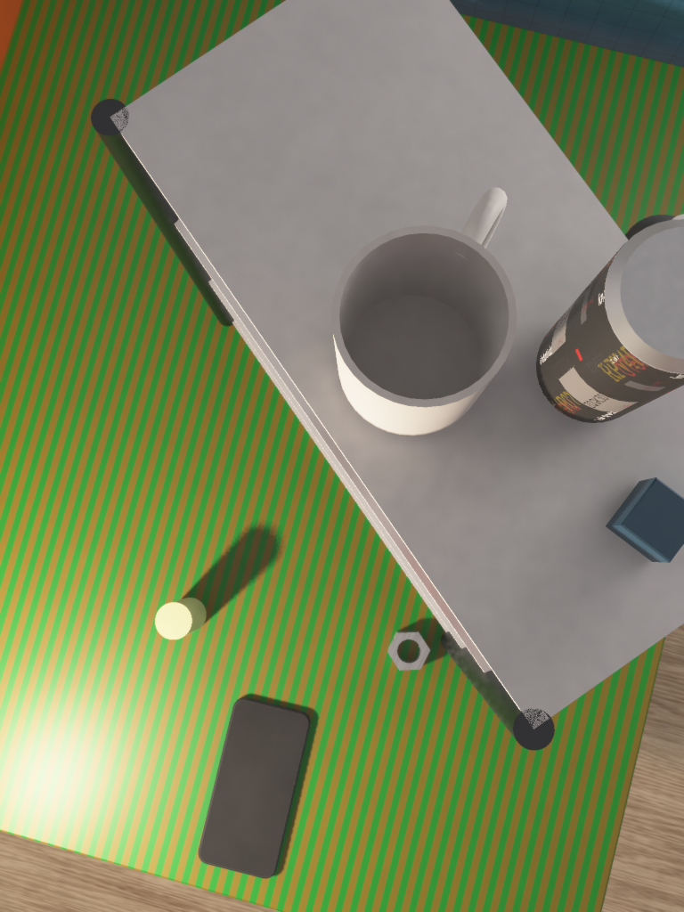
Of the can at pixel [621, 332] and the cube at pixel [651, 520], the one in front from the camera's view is the can.
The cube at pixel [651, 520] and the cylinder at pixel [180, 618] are 45.7 cm apart.
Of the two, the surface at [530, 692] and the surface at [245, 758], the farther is the surface at [245, 758].
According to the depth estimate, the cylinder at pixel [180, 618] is 76.3 cm from the camera.
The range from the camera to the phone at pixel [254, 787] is 80.9 cm.
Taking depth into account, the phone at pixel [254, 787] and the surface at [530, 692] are 45.2 cm apart.
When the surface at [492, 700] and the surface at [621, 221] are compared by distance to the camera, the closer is the surface at [492, 700].
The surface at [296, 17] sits 46.2 cm from the camera.
